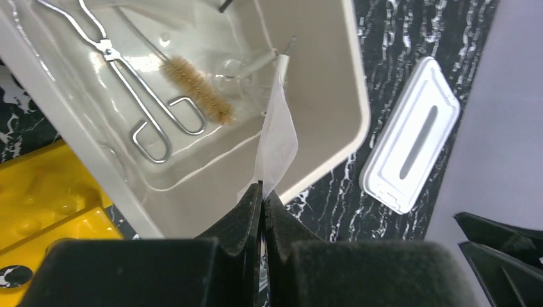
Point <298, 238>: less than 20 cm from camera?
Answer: Yes.
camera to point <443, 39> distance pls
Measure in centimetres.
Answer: Roughly 55.5 cm from the viewpoint.
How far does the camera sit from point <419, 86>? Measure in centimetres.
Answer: Roughly 52.3 cm.
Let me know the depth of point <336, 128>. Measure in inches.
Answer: 10.7 in.
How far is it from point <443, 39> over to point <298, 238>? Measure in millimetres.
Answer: Best guess: 645 mm.
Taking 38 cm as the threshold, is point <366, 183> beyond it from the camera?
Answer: Yes.
